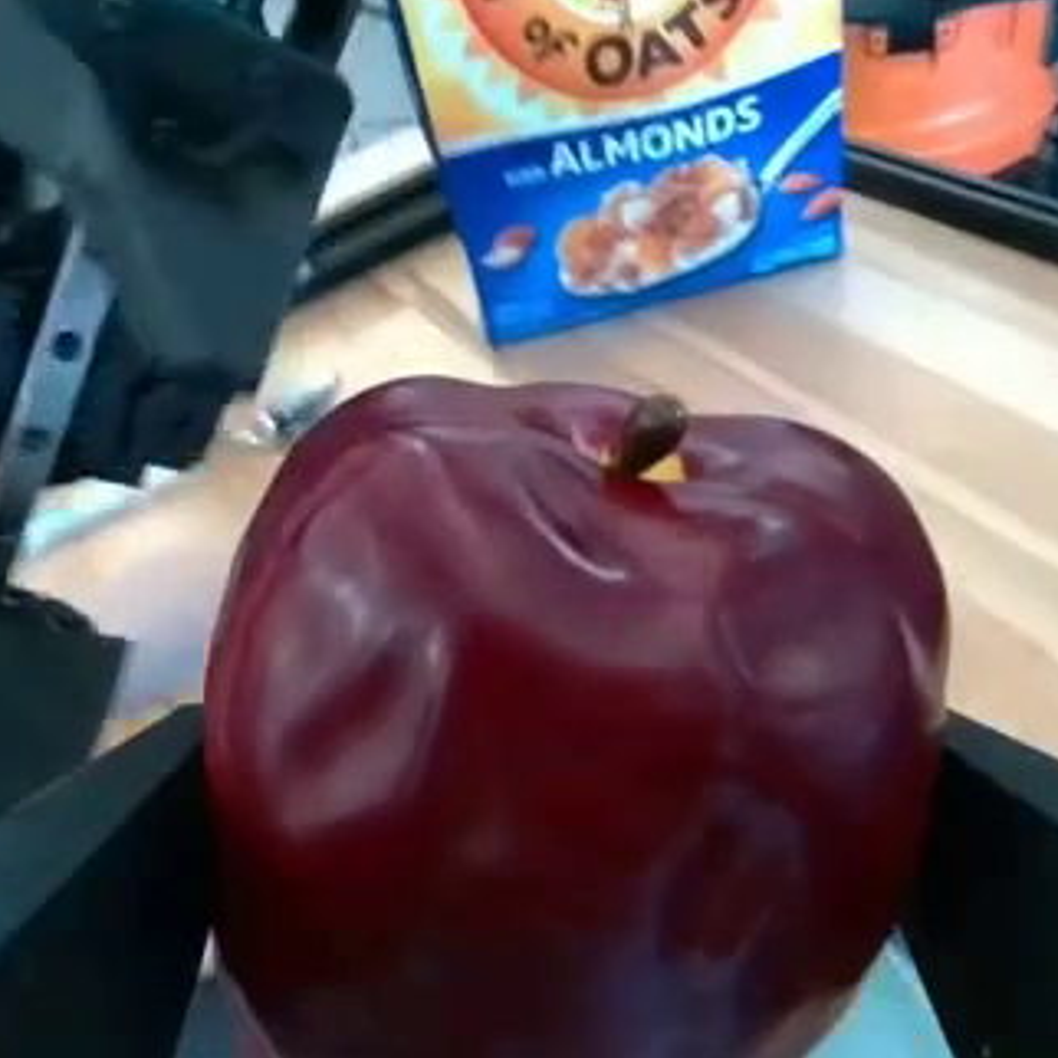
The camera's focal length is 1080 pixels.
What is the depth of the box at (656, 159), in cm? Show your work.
Physical size ≈ 20.0 cm
Endpoints: (438, 164), (839, 156)
Apparent size = √((839 - 438)² + (164 - 156)²) = 401 px
Depth = focal length × physical size / apparent size = 1080 × 20.0 / 401 = 53.9 cm
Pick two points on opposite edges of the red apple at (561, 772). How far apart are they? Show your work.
Physical size ≈ 5.9 cm
Endpoints: (208, 772), (934, 772)
Apparent size = 934 - 208 = 726 px
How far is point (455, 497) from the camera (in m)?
0.08
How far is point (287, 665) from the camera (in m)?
0.09
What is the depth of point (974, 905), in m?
0.09
